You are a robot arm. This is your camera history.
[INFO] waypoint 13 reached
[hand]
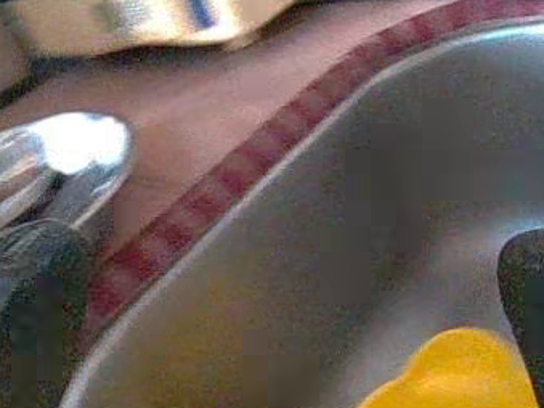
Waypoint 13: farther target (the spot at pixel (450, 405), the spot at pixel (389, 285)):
the spot at pixel (389, 285)
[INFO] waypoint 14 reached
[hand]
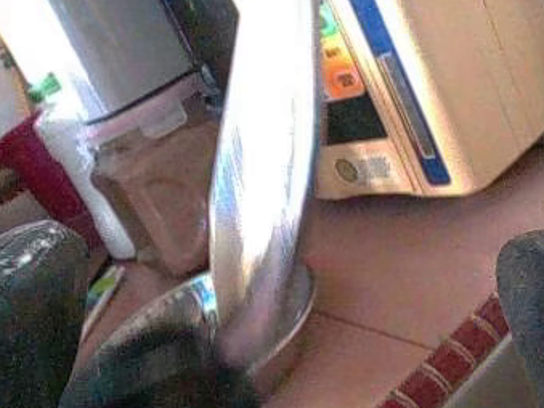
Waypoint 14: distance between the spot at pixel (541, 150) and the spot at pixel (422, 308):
6.7in
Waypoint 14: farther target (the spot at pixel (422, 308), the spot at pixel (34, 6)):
the spot at pixel (34, 6)
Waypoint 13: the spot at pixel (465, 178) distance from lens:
14.7in
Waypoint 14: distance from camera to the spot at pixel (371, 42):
15.0in
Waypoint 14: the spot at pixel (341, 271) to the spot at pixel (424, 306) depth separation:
3.1in
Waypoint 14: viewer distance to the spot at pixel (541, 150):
17.6in
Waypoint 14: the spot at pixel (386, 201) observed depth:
19.5in
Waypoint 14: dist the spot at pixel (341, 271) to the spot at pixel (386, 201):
3.6in
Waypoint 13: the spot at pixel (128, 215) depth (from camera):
10.9in
